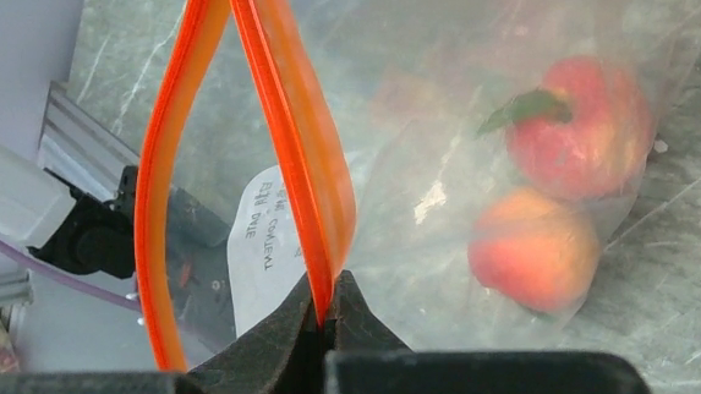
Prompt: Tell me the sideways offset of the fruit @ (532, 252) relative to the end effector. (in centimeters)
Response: Roughly 10.8 centimeters to the right.

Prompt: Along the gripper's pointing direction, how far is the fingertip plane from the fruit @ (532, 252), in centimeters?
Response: The fruit @ (532, 252) is 9.3 centimeters ahead.

